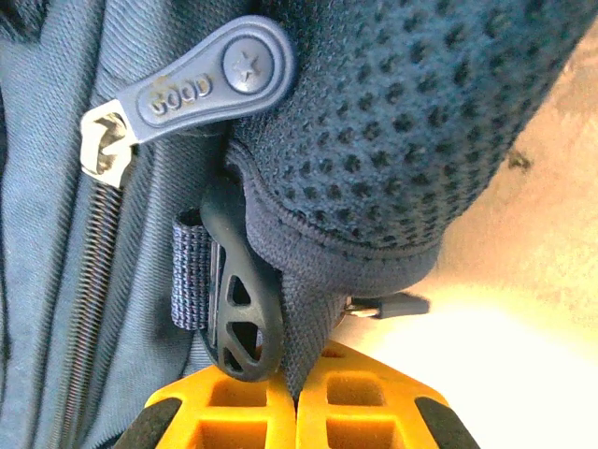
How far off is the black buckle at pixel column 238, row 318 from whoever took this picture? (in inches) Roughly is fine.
Approximately 3 inches.

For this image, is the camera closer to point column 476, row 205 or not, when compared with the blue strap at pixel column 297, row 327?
no

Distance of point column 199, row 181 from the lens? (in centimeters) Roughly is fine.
That's 8 centimeters.

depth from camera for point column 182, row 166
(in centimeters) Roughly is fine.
Point column 182, row 166 sits about 8 centimeters away.

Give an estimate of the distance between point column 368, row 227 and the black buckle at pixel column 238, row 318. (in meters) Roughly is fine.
That's roughly 0.03 meters.

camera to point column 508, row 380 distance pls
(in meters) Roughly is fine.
The depth is 0.10 meters.

